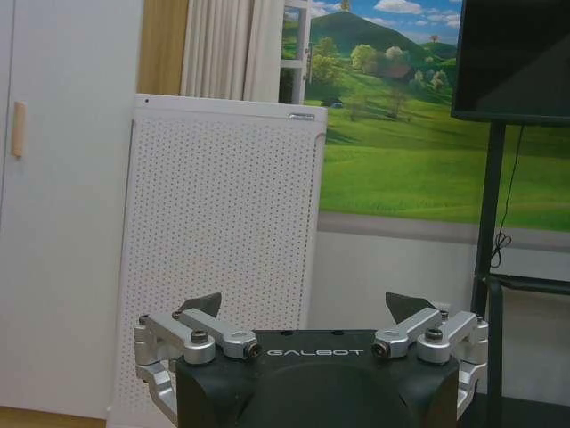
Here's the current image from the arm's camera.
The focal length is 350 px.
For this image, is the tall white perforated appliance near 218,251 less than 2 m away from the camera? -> Yes.
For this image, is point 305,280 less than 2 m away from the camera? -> Yes.
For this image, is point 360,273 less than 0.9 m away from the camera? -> No.
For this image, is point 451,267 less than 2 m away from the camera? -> Yes.
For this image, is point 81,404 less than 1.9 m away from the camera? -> Yes.
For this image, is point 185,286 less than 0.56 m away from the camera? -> No.
